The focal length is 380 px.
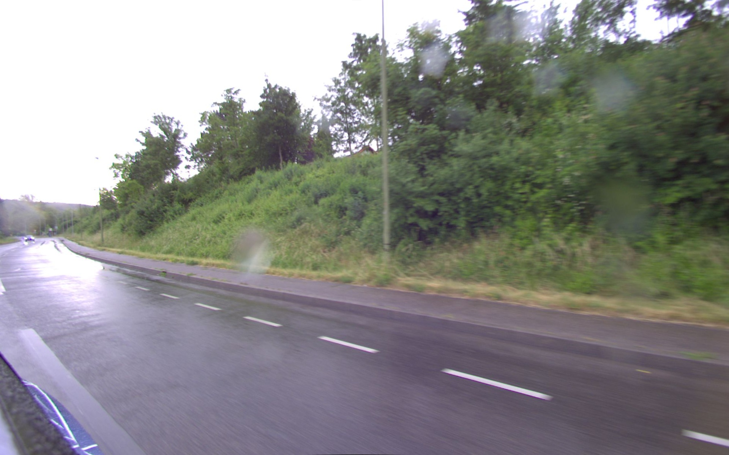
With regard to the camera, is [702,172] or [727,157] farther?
[702,172]

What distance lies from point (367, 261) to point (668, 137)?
24.5 ft

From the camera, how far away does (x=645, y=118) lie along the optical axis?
7.64 m

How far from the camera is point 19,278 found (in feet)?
44.9

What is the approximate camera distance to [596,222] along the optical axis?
26.9ft

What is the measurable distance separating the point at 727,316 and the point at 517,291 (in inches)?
122

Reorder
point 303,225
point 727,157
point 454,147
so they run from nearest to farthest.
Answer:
point 727,157
point 454,147
point 303,225

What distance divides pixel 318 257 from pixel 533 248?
670 cm

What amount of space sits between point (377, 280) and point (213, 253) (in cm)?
1049

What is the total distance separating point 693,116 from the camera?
657 cm

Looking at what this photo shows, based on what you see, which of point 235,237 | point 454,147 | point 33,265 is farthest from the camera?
point 33,265

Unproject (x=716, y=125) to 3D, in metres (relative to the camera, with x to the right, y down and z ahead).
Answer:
(6.23, -1.71, 6.60)

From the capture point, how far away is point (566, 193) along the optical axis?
8.49 m

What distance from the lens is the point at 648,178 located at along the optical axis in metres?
7.25

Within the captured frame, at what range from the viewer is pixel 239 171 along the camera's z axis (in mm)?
32569

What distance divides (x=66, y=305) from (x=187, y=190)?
25.2 meters

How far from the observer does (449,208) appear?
9975 mm

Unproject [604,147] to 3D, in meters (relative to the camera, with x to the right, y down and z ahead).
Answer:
(5.55, -1.74, 8.58)

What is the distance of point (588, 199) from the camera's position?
26.8 ft

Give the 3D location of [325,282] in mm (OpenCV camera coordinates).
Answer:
(-846, 1424, 9795)

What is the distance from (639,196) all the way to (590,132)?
2593 millimetres

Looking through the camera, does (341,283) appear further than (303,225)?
No

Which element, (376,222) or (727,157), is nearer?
(727,157)
